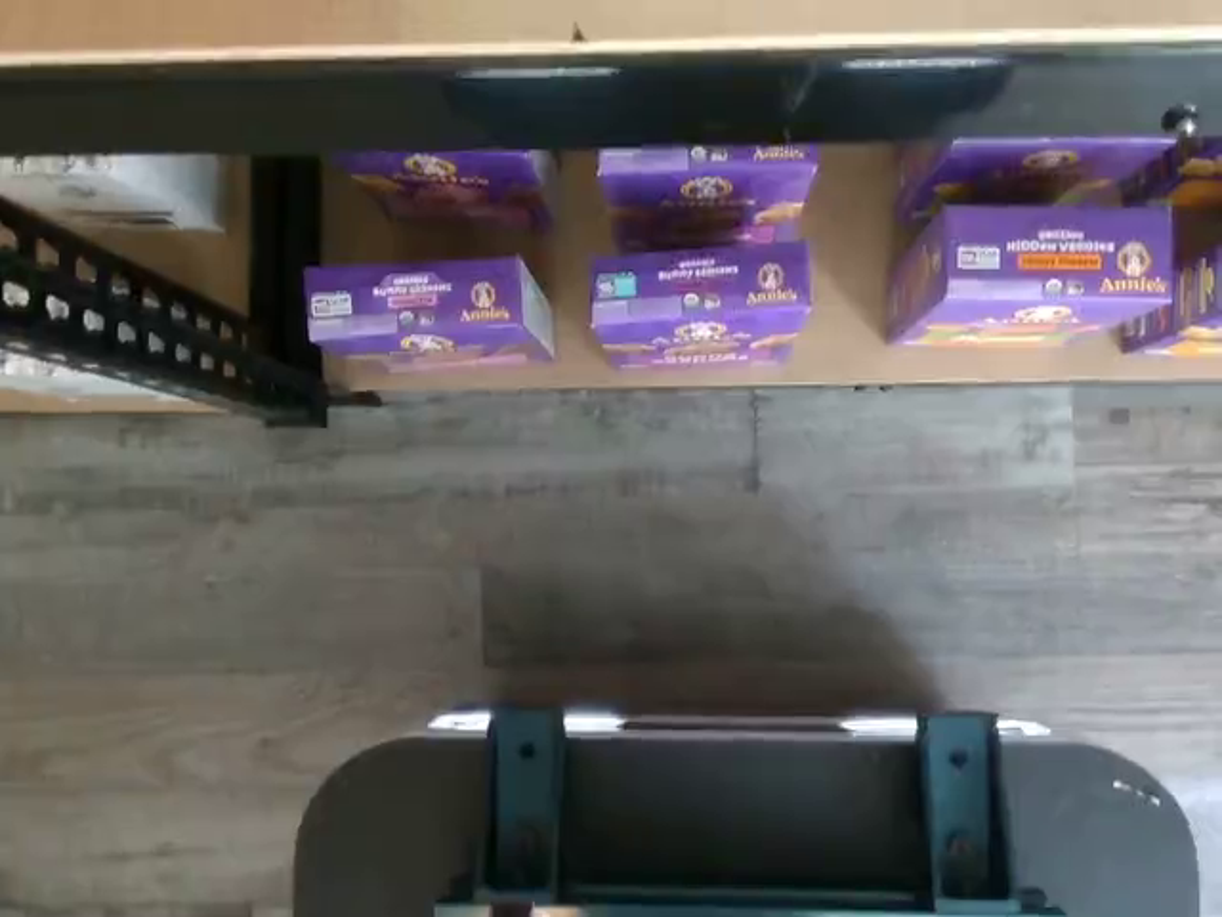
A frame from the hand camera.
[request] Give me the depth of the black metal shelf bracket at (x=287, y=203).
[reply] around 88.9 cm
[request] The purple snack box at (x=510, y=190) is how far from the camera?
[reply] around 83.9 cm
